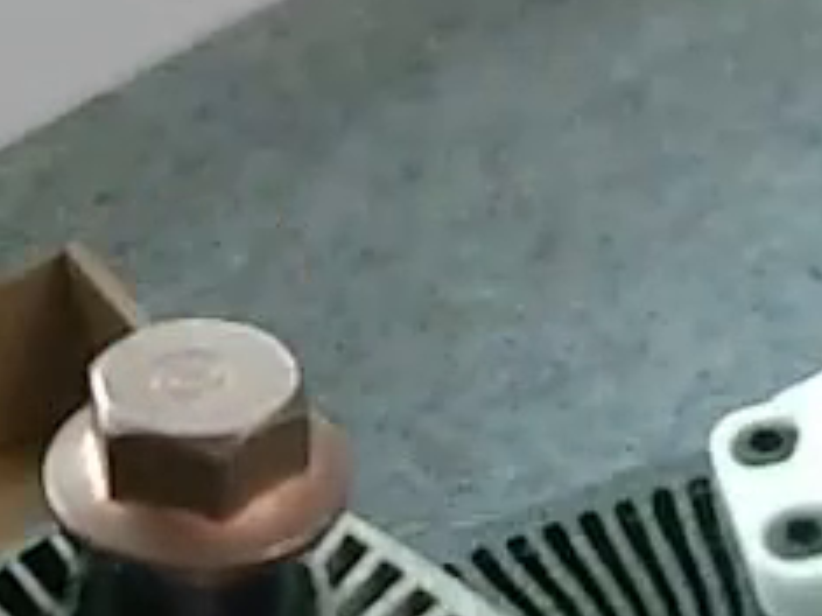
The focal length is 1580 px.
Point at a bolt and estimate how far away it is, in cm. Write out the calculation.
Position in the image: (197, 397)
Endpoints: (92, 420), (309, 420)
Size in pixels = 309 - 92 = 217 px
Physical size ≈ 1.5 cm
Distance from the camera = focal length · physical size / size in pixels = 1580 · 1.5 / 217 = 10.9 cm
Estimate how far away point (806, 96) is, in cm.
47.3
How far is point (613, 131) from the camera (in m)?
0.481
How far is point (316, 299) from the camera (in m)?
0.442
